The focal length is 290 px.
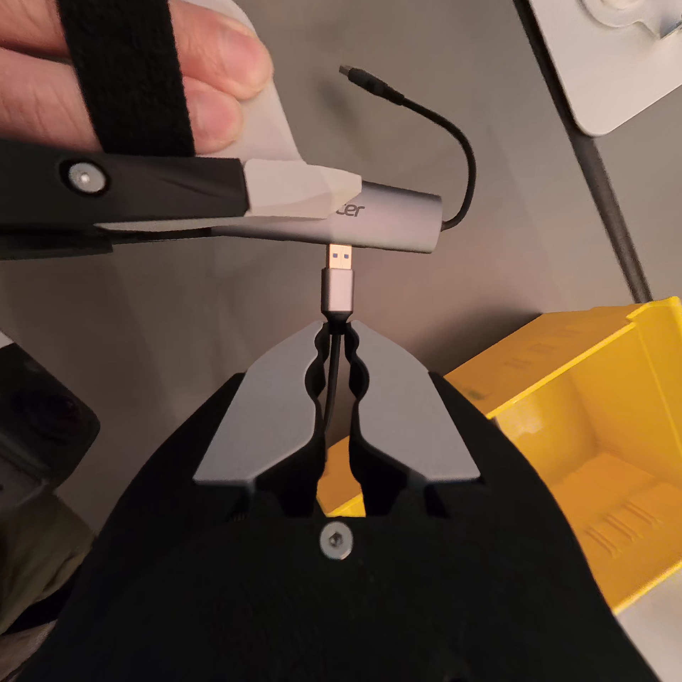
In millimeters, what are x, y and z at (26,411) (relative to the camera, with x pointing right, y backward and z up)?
(-107, -98, -24)

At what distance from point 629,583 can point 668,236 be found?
13.32 inches

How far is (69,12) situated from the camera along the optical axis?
0.189ft

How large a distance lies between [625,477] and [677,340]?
173 mm

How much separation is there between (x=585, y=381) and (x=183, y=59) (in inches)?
15.24

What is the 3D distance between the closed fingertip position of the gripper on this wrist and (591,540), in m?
0.33

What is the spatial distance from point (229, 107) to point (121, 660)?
0.12 metres

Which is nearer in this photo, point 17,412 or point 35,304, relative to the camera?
point 17,412

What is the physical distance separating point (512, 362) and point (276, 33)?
1.074 ft

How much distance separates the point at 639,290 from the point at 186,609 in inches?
17.68

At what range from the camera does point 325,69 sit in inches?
9.39

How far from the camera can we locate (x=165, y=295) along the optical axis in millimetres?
245

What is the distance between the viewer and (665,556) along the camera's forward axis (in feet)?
0.78

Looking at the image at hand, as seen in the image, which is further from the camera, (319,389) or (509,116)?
(509,116)

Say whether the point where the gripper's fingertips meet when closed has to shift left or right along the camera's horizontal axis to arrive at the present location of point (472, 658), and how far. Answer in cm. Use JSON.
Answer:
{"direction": "right", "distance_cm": 1.9}

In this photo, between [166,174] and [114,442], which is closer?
[166,174]

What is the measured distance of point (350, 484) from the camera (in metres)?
0.20

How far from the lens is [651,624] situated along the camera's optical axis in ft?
1.37

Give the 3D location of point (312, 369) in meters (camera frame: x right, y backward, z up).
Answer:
(-0.010, -0.099, -0.010)

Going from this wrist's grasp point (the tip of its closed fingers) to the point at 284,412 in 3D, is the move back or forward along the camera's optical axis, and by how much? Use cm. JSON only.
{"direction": "back", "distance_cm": 6.4}

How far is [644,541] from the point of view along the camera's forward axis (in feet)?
0.82

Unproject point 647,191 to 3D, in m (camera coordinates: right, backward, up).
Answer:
(0.316, -0.295, 0.154)

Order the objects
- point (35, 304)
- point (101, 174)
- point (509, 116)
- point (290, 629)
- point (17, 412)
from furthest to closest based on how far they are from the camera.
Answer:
point (509, 116)
point (35, 304)
point (17, 412)
point (101, 174)
point (290, 629)

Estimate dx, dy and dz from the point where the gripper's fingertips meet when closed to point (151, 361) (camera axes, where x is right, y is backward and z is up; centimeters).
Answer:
(-16.5, -10.5, -2.5)

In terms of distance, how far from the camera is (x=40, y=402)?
0.10 metres

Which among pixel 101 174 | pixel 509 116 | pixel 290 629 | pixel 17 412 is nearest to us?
pixel 290 629

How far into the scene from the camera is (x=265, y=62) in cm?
8.2
